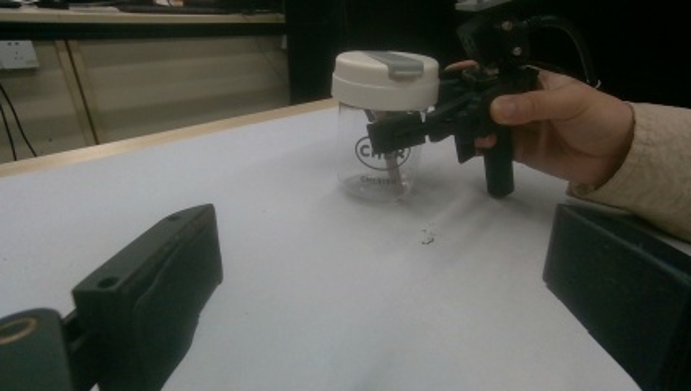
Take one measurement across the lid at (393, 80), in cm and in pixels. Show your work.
True span ≈ 7.6 cm
Edge pixels: (333, 78), (437, 83)
Span in the image = √((437 − 333)² + (83 − 78)²) = 104 px
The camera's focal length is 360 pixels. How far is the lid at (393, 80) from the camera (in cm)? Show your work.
Depth = focal length × true span ÷ span in the image = 360 × 7.6 ÷ 104 = 26.3 cm
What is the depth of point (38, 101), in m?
1.143
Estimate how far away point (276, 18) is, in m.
1.533
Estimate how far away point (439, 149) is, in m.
0.431
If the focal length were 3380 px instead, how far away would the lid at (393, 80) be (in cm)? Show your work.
Depth = focal length × true span ÷ span in the image = 3380 × 7.6 ÷ 104 = 247.0 cm
